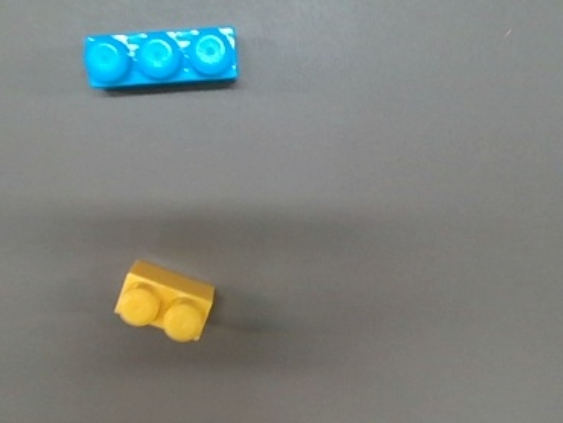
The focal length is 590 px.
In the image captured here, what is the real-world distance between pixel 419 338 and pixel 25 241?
31.0 cm

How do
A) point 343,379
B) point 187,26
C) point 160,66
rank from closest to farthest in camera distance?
point 160,66 < point 187,26 < point 343,379

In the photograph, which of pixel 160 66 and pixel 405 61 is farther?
pixel 405 61

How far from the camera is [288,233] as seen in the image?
440 millimetres

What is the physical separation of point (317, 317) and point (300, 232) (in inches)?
2.69

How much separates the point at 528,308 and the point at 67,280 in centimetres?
35.3

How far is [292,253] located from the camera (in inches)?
17.42

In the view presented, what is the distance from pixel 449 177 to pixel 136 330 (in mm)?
260

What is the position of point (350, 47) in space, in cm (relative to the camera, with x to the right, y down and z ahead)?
(4.6, -11.2, 42.2)

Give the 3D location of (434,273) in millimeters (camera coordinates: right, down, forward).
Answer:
(114, 47, 455)

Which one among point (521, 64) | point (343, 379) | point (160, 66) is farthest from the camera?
point (343, 379)

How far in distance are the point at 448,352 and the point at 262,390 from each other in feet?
0.487

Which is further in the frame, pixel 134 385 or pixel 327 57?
pixel 134 385

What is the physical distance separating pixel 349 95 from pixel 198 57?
0.384ft

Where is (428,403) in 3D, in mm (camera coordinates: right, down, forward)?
(117, 155, 474)

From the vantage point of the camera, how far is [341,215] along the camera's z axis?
441 millimetres

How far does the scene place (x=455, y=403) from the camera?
0.476 m

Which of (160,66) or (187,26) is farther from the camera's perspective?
(187,26)

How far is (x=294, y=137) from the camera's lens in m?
0.428

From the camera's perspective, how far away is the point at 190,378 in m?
0.452

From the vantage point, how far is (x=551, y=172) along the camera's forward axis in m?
0.450

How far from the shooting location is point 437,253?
45.3 cm

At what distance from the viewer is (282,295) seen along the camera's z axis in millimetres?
447
